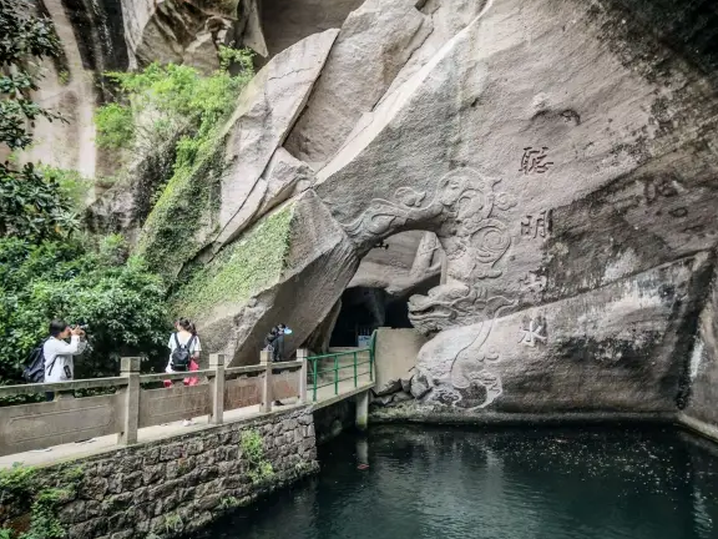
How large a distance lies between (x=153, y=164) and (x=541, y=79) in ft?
26.1

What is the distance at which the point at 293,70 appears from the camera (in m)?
11.2

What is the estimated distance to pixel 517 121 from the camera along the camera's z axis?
31.8 ft

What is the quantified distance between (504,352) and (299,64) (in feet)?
23.4

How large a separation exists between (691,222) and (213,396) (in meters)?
8.47

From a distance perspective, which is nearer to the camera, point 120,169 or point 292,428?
point 292,428

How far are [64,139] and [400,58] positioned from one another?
797 cm

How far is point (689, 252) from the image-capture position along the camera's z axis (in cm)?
962

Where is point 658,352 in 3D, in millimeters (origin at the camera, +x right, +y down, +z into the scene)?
(6089, 1681, 10257)

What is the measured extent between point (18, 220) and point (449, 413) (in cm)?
821

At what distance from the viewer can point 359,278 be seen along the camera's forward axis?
1538 centimetres

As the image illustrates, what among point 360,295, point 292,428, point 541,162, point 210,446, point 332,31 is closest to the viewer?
point 210,446

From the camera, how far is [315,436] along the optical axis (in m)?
9.80

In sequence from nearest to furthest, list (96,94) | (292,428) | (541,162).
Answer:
(292,428), (541,162), (96,94)

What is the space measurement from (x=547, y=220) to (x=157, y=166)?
26.5ft

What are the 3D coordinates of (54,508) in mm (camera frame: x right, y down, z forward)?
(-2497, 1992, 4791)

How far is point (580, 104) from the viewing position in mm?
9065

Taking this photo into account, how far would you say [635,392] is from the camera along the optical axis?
1063cm

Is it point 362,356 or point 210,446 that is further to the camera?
point 362,356

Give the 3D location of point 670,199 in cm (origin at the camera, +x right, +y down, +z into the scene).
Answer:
(554, -126, 906)

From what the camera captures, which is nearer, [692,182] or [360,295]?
[692,182]

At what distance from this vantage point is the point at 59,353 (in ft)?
20.8

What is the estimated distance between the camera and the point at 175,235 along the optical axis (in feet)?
34.4
